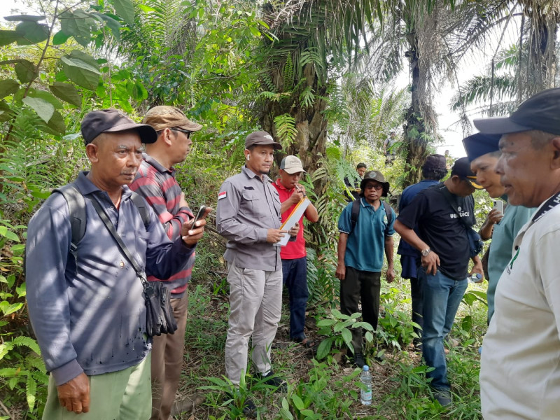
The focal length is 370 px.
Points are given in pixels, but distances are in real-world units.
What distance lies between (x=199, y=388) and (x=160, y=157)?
180 centimetres

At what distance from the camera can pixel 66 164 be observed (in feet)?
11.7

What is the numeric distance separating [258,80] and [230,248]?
2856 mm

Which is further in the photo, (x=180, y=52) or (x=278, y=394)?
(x=180, y=52)

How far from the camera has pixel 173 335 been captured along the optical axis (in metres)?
2.64

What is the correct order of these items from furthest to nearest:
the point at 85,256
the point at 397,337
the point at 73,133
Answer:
the point at 397,337 > the point at 73,133 > the point at 85,256

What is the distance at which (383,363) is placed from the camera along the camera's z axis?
3949mm

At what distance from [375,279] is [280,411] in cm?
187

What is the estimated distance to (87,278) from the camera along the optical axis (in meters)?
1.62

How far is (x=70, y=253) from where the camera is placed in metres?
1.58

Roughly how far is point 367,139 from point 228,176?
9.47m

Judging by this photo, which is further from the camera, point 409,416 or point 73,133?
point 73,133

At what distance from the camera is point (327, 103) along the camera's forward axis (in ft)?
16.6

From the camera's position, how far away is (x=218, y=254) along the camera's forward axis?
19.0 ft

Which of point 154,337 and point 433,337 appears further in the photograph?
point 433,337

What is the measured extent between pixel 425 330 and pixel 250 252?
5.68ft

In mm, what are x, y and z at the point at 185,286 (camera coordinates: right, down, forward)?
(-656, 534, 2607)

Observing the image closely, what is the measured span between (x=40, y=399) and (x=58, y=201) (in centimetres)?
176

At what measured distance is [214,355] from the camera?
12.4ft

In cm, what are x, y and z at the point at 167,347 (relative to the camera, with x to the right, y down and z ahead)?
(-80, 97, 265)

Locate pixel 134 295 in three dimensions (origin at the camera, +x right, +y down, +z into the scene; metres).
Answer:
(-0.68, 0.40, 1.75)

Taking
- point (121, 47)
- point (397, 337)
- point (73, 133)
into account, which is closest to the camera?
point (73, 133)

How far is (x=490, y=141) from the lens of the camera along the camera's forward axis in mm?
2219
